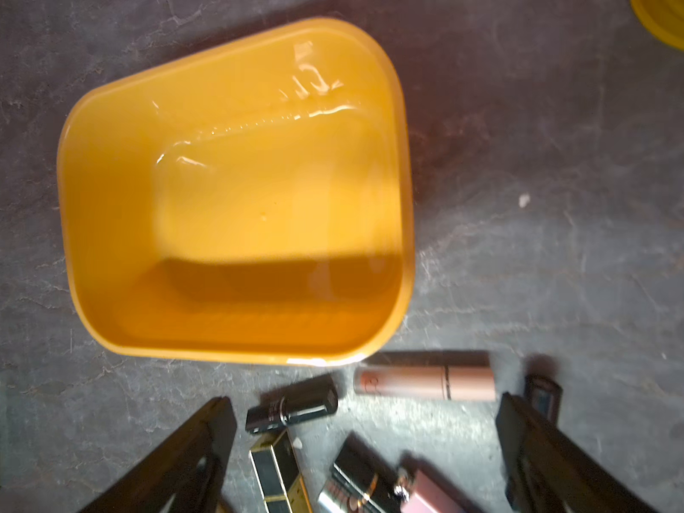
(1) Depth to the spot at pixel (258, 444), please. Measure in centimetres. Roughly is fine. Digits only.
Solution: 24
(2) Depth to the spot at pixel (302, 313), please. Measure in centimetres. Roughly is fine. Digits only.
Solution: 22
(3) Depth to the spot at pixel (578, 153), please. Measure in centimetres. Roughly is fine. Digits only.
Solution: 16
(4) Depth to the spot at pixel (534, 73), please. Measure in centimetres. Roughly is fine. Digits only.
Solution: 16
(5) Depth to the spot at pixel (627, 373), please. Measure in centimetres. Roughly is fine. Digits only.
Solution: 16
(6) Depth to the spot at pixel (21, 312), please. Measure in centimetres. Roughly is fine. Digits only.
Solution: 36
